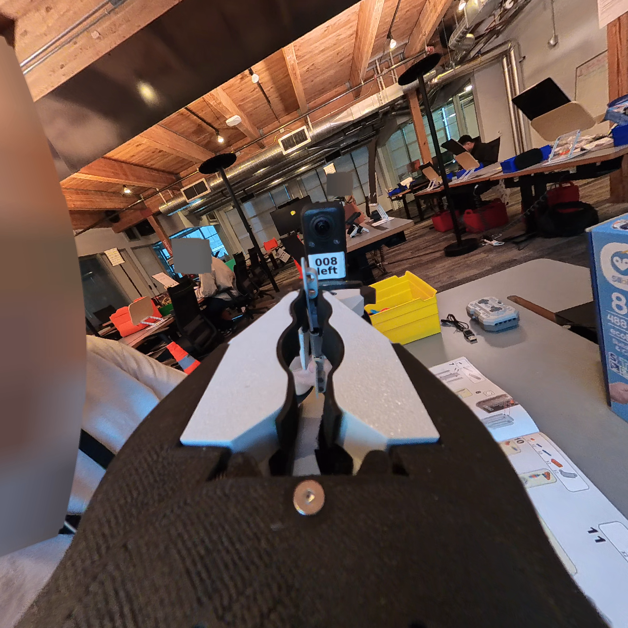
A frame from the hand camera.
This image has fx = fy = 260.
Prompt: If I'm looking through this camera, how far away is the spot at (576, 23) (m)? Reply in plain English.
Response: Along the camera's viewing axis, the spot at (576, 23) is 4.140 metres out.

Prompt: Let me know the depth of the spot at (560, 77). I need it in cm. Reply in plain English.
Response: Seen from the camera, the spot at (560, 77) lies at a depth of 462.9 centimetres.

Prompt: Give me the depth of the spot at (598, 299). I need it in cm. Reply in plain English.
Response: The range from the camera to the spot at (598, 299) is 26.6 centimetres.

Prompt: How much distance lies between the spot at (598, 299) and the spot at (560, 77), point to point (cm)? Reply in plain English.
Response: The segment joining the spot at (598, 299) and the spot at (560, 77) has a length of 725.5 centimetres.

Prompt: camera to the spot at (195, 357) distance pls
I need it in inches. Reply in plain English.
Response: From the viewpoint of this photo, the spot at (195, 357) is 118.0 inches away.

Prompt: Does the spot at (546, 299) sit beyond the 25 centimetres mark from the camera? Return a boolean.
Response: true

